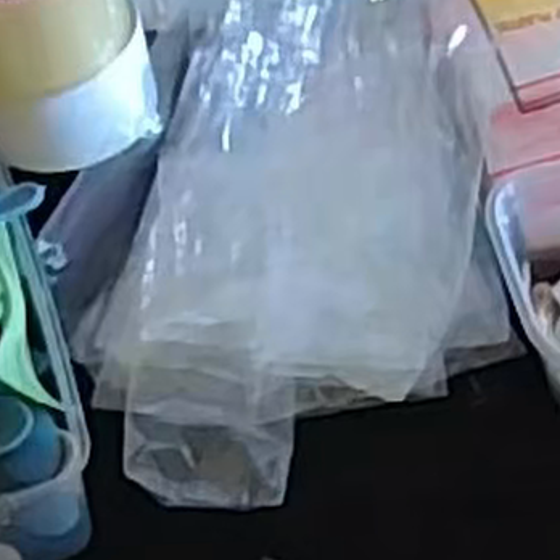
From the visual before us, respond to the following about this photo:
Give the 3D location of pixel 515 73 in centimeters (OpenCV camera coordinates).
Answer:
(11.1, -9.7, 61.0)

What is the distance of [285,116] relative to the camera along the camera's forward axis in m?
0.639

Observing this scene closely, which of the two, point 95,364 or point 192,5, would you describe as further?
point 192,5

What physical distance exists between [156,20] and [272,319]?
7.77 inches

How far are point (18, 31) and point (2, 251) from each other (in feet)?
0.313

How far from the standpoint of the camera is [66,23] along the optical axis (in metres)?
0.577

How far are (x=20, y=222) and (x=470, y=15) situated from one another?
0.790 feet

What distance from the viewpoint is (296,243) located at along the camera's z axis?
1.958ft

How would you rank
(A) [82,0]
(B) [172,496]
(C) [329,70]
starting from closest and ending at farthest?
(B) [172,496], (A) [82,0], (C) [329,70]

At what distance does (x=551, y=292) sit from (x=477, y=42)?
135 millimetres

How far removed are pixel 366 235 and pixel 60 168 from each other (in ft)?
0.475

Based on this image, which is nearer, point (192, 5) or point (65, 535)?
point (65, 535)

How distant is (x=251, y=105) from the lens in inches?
25.25

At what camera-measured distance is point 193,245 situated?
1.975 ft

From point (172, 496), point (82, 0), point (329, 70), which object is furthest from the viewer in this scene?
point (329, 70)

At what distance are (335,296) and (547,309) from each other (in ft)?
0.307

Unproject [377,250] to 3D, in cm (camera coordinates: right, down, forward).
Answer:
(4.4, -1.3, 58.1)

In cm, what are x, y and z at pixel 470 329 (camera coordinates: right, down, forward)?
(8.4, 2.1, 55.9)

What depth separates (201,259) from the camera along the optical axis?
59.7 centimetres

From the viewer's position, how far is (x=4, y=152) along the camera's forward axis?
0.608 metres

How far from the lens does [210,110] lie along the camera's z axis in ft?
2.095

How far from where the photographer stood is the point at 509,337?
0.551m
